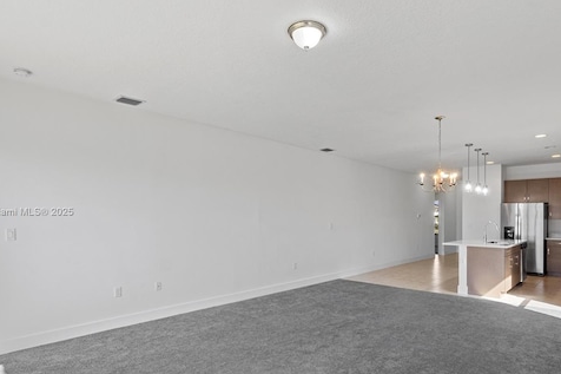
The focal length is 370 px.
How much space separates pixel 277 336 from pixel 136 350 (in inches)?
57.0

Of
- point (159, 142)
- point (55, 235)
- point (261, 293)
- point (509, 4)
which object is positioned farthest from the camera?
point (261, 293)

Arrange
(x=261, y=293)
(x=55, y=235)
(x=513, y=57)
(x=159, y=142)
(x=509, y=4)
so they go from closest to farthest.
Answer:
(x=509, y=4) < (x=513, y=57) < (x=55, y=235) < (x=159, y=142) < (x=261, y=293)

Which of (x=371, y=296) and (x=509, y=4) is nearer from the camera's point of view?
(x=509, y=4)

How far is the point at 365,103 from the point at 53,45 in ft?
10.0

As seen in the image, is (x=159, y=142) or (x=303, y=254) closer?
(x=159, y=142)

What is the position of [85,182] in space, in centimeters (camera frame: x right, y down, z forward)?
(-223, -4, 434)

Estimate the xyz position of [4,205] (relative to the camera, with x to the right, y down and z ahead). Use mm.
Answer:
(-2754, 202, 3808)

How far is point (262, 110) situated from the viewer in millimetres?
4724

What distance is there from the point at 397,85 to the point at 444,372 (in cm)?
272

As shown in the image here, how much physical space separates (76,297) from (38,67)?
240cm

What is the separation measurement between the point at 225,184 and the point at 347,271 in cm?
372

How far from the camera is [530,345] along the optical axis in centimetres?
354

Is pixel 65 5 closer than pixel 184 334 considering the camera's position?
Yes

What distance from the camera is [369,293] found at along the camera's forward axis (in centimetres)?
613

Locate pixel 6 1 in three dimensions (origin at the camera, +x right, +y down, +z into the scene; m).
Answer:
(-1.71, -1.15, 2.48)

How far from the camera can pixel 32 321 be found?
3.85 m

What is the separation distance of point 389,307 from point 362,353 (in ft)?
6.30

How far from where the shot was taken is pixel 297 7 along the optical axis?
242 cm

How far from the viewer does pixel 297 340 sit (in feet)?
12.6

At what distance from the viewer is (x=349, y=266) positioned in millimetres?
8017

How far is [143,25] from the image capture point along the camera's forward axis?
2.72 m

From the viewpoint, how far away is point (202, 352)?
3.55 metres
